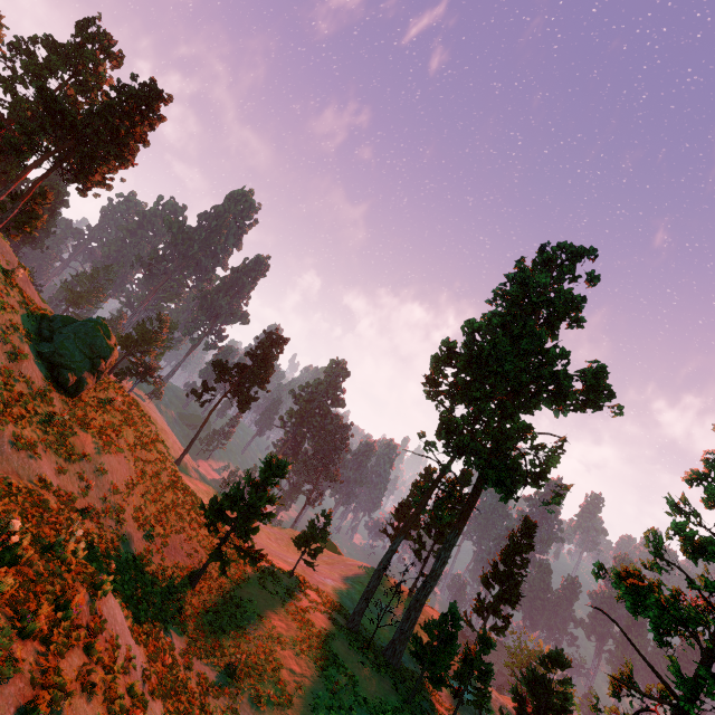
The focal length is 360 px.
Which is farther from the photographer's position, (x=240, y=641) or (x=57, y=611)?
(x=240, y=641)

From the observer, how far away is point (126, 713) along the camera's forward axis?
7.93 metres

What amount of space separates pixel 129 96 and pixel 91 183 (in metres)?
10.4

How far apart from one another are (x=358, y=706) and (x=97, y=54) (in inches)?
2899

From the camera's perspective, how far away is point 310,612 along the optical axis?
82.2 feet

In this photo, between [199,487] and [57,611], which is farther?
[199,487]

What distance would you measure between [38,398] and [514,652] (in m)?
82.6

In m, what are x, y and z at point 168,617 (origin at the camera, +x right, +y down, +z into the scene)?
(-9.13, 12.52, 17.23)

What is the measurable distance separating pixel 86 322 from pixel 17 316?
323cm

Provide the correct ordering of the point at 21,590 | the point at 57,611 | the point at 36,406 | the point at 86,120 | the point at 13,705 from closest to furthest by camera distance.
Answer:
the point at 13,705 < the point at 21,590 < the point at 57,611 < the point at 36,406 < the point at 86,120

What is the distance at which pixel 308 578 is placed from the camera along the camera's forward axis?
34.3 meters

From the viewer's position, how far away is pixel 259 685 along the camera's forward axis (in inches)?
689

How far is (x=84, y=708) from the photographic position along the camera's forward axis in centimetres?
682

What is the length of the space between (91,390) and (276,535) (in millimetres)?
38805

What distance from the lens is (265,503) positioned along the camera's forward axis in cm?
2158

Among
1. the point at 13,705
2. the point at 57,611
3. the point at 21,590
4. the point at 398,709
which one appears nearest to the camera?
the point at 13,705

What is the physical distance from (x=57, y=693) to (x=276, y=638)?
18027 mm

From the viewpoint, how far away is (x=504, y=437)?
98.2ft

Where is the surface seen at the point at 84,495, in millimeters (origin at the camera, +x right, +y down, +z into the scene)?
(-12046, 6085, 15766)

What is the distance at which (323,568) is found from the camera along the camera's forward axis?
4366 centimetres

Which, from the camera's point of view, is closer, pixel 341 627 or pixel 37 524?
pixel 37 524

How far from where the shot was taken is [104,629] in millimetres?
9039

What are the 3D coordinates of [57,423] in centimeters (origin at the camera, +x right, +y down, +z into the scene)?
(-1341, 297, 1598)
